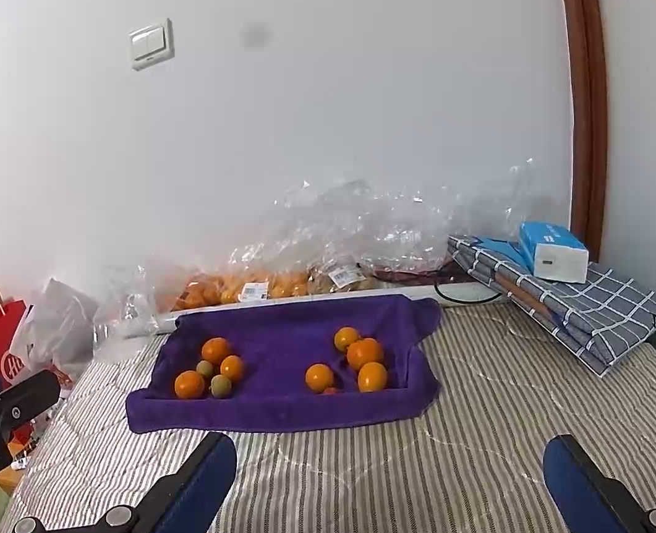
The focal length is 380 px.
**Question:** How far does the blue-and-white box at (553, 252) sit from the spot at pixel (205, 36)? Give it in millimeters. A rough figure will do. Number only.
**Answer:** 698

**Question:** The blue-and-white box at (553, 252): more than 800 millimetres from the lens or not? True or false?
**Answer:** False

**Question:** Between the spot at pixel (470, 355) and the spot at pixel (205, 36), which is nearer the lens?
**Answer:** spot at pixel (470, 355)

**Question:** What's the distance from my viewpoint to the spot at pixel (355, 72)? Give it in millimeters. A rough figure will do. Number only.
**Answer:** 611

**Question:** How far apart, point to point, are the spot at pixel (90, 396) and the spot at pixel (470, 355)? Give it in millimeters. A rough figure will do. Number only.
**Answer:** 569

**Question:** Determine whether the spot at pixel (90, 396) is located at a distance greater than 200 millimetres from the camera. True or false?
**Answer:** True

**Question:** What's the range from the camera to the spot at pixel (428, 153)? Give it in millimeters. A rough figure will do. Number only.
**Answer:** 657

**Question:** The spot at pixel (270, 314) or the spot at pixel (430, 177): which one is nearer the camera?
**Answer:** spot at pixel (270, 314)

